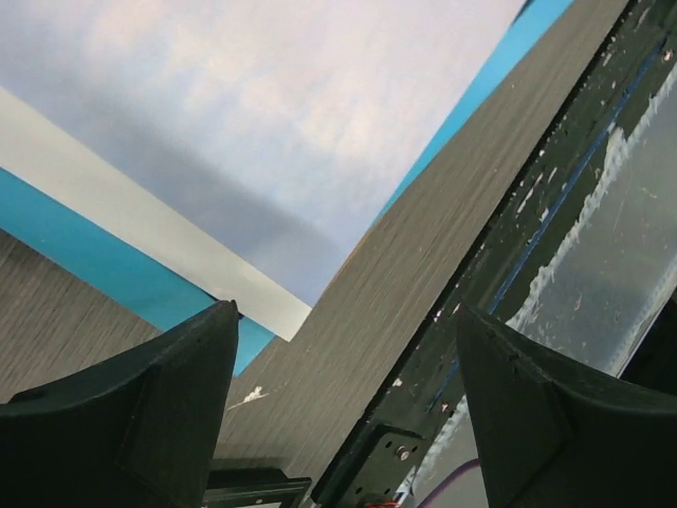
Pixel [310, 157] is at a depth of 7 inches.
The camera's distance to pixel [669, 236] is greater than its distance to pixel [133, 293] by 17 inches.
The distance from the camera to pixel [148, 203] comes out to 6 inches.
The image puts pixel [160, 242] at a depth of 6 inches.
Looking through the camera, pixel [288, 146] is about 7 inches away.
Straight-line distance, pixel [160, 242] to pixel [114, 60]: 2 inches.
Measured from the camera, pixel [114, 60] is 5 inches away.
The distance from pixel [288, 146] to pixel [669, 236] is 24 inches.
